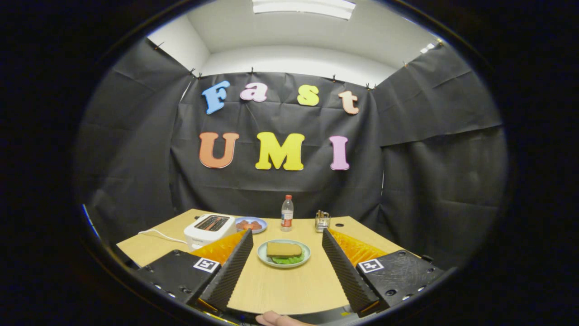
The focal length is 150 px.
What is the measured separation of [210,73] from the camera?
3.253ft

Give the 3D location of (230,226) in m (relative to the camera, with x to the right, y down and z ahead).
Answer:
(-0.207, 0.227, 0.409)

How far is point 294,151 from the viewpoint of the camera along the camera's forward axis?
109.0 cm

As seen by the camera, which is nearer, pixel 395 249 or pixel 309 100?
pixel 395 249

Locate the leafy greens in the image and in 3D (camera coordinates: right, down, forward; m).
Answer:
(287, 260), at (-0.020, 0.366, 0.395)

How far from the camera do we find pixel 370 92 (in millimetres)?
1158

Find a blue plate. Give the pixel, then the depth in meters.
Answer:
(251, 220), 0.792 meters

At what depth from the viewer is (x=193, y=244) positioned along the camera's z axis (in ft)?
0.888

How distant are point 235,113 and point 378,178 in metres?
1.349

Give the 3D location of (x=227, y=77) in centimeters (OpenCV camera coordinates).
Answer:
(-62.7, -96.3, 101.1)

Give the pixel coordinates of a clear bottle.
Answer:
[287, 213]

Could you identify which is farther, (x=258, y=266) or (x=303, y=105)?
(x=303, y=105)

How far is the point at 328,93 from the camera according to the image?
1.155 meters

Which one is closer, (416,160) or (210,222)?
(210,222)

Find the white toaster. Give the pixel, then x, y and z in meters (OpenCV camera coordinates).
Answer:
(209, 229), at (-0.250, 0.215, 0.338)

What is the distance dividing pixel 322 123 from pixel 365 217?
99.8cm

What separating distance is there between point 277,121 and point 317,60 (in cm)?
98.6

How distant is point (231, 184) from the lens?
0.988 m

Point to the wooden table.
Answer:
(280,285)

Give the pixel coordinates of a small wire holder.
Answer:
(322, 221)

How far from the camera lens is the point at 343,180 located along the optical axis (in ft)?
3.710

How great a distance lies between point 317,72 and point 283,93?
48.6 cm

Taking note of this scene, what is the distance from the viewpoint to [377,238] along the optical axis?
563 mm
